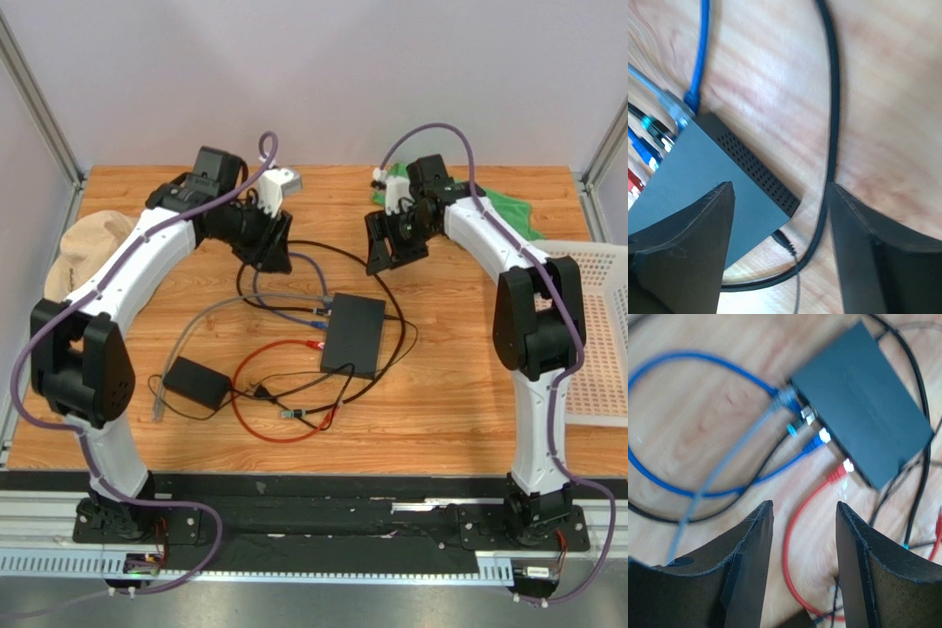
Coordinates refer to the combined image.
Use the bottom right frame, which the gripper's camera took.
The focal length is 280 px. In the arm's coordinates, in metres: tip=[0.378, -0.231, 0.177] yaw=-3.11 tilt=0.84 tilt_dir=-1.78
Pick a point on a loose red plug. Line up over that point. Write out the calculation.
Loose red plug: at (941, 520)
Going straight down, the gripper lands at: (767, 480)
Gap right in the image: about 0.231 m
Gap up in the image: about -0.056 m
Image right, in the arm's axes = (cos(yaw), sin(yaw)) = (cos(-3.11), sin(-3.11)) = (-1.000, -0.032)
Image up, in the arm's axes = (-sin(yaw), cos(yaw)) = (0.032, -1.000)
Move = gap right * image right + gap up * image up = 0.231 * (-1.000, -0.032) + (-0.056) * (0.032, -1.000) = (-0.233, 0.049) m
New position = tip + move = (0.378, -0.231) + (-0.233, 0.049) = (0.145, -0.182) m
Length of the move = sqrt((-0.233)^2 + 0.049^2) = 0.238 m
Lined up to begin with (within 0.02 m)? 0.238 >= 0.02, so no
